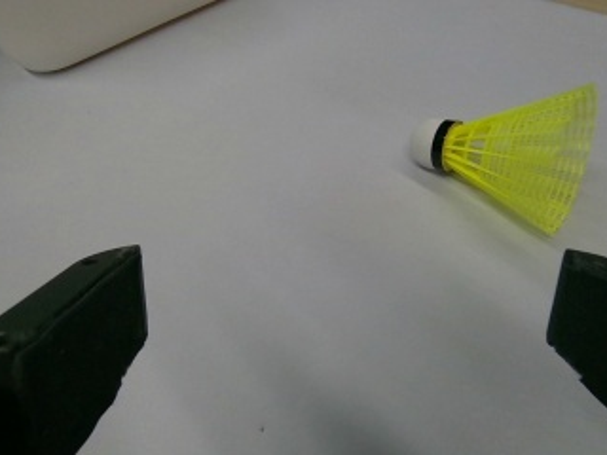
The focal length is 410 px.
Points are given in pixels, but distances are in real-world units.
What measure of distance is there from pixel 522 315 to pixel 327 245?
0.288ft

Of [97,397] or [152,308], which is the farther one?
[152,308]

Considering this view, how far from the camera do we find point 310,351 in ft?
0.542

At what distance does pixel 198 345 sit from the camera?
0.172 m

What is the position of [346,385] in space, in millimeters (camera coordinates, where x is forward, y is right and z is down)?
(155, 16, 60)

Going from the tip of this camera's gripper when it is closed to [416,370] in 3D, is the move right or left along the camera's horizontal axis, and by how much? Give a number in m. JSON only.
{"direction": "right", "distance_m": 0.034}

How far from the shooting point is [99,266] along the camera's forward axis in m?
0.077

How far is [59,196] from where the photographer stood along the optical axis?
24.0 centimetres

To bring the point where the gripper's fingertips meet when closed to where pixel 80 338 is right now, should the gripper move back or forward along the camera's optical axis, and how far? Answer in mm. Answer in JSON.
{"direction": "back", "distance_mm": 46}

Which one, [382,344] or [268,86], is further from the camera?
[268,86]

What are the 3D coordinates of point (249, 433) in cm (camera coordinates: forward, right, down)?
(14.9, -1.9, 7.4)

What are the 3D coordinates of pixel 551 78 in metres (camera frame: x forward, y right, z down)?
(0.267, 0.162, -0.097)

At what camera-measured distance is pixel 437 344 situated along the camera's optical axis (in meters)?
0.161

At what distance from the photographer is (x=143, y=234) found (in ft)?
0.705

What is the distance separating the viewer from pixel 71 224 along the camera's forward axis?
0.224 meters

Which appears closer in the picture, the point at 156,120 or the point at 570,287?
the point at 570,287

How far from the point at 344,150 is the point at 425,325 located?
0.113m

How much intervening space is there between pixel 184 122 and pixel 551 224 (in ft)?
0.724

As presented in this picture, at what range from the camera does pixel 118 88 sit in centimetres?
30.9

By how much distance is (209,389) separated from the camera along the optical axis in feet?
0.526

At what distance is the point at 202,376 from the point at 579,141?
0.678 ft

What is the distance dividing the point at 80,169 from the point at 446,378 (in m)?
0.235

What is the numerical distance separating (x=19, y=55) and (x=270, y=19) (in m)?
0.198

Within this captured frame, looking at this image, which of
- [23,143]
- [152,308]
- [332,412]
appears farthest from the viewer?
[23,143]

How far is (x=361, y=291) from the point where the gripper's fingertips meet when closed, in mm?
73

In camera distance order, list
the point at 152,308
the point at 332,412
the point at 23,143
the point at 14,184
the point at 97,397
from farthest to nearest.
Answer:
the point at 23,143 > the point at 14,184 > the point at 152,308 > the point at 332,412 > the point at 97,397

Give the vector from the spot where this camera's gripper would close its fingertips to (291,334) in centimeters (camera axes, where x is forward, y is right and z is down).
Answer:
(5.9, -1.4, 3.8)
